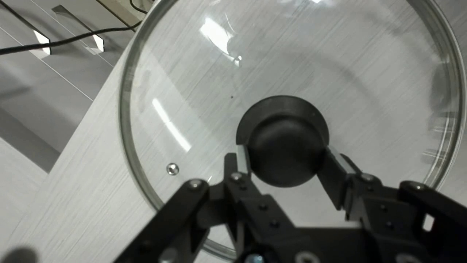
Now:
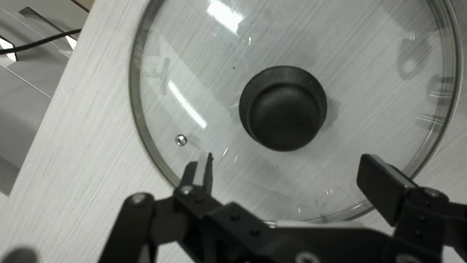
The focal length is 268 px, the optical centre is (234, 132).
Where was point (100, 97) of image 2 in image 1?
[141, 92]
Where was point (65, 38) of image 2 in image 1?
[93, 36]
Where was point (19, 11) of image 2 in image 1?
[52, 9]
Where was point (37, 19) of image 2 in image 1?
[68, 17]
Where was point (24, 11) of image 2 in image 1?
[57, 9]
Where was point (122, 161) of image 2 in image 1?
[153, 149]
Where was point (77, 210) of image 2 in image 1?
[107, 191]
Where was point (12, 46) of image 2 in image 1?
[48, 41]
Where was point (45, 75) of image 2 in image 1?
[74, 69]
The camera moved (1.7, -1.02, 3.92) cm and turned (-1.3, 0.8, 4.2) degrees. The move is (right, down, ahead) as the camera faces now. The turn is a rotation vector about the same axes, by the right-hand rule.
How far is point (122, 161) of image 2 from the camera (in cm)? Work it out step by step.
Match in image 1: (153, 149)
Lens distortion: small
Corrected for the turn = (153, 149) rotated by (1.3, -0.8, -4.2) degrees = (150, 149)
Disparity in x = 150 − 122 = 28 px
Pixels from centre = 150 − 234 = -84 px
Depth = (focal length × move right − pixels from centre × move ahead) / disparity = (268 × 1.7 − (-84) × 3.92) / 28 = (455.6 − (-329.28)) / 28 = 784.88 / 28 = 28.0 cm
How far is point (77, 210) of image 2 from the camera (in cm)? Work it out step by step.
Match in image 1: (107, 191)
Lens distortion: small
Corrected for the turn = (107, 191) rotated by (1.3, -0.8, -4.2) degrees = (108, 194)
Disparity in x = 108 − 77 = 31 px
Pixels from centre = 108 − 234 = -126 px
Depth = (focal length × move right − pixels from centre × move ahead) / disparity = (268 × 1.7 − (-126) × 3.92) / 31 = (455.6 − (-493.92)) / 31 = 949.52 / 31 = 30.6 cm
